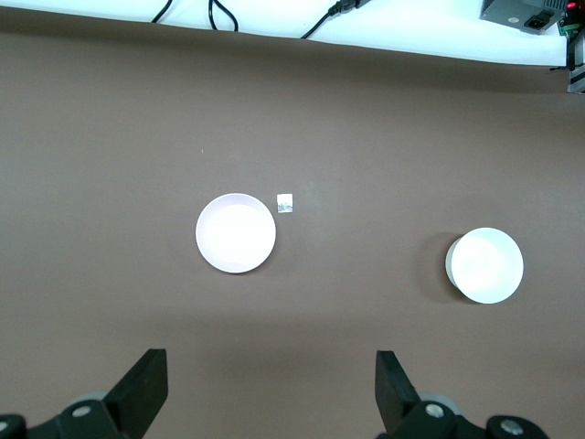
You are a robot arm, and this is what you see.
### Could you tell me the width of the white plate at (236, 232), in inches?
4.9 inches

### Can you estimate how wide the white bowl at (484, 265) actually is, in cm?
12.5 centimeters

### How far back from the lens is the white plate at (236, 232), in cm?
57.2 centimeters

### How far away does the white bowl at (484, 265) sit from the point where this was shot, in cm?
58.6 centimeters

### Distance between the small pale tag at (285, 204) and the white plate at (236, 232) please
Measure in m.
0.092 meters

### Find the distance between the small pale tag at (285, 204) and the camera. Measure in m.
0.580 meters

